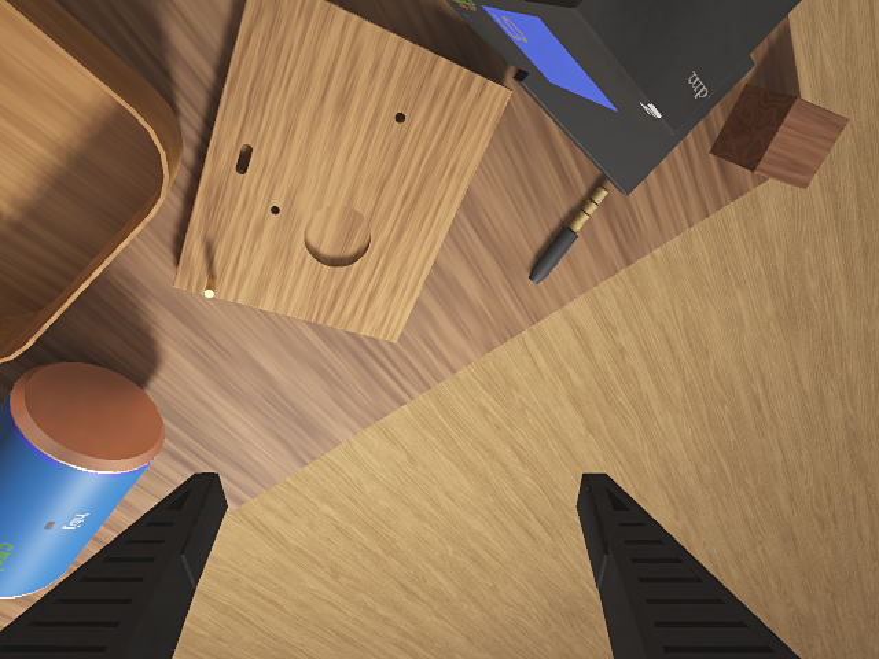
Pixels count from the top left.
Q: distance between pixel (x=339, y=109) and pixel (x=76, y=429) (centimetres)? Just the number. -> 20
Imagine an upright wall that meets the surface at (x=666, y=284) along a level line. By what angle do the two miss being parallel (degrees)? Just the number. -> 90
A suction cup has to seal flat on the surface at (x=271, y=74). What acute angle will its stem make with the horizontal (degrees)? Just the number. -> 90
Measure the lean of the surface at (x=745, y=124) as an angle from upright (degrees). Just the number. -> 0
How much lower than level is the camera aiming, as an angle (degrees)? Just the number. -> 55
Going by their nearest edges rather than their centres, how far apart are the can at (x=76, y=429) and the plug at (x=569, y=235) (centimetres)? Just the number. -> 22
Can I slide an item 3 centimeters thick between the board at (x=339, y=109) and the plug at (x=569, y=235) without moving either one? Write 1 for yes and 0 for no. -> 1
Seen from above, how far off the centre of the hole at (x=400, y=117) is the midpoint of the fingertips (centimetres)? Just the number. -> 6
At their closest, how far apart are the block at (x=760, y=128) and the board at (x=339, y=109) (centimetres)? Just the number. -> 14
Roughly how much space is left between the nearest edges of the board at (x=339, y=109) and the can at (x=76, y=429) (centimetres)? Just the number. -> 7
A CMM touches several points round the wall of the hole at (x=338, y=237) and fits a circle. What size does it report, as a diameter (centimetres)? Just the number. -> 3
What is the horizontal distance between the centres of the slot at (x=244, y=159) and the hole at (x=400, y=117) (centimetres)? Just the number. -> 8
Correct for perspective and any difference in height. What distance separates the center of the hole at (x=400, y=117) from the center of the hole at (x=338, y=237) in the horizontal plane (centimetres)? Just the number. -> 7
